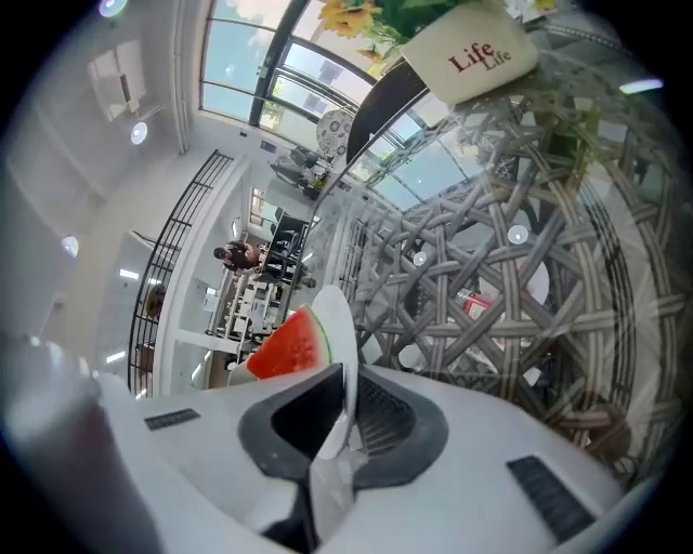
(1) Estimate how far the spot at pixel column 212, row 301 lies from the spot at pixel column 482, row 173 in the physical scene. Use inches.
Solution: 197.8 inches
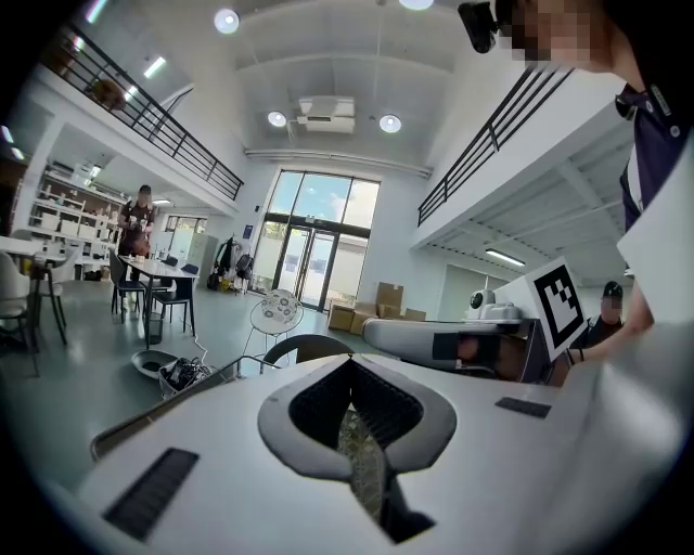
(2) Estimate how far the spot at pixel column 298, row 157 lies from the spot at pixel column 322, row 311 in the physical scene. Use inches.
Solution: 189.3 inches
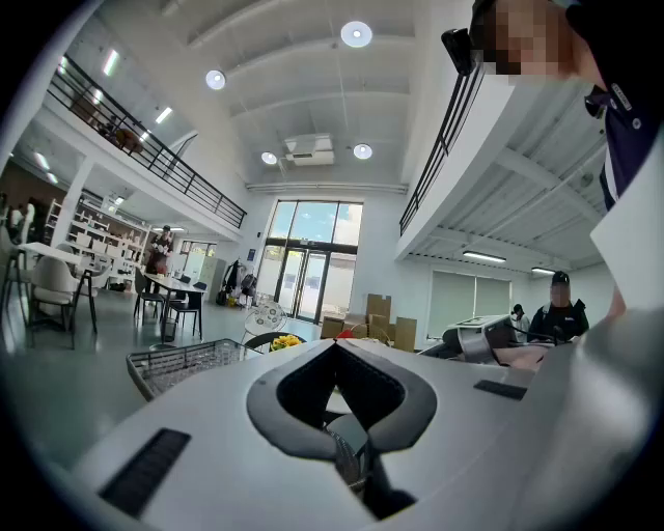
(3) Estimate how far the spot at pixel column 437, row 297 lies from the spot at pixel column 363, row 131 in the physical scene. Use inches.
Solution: 202.6 inches
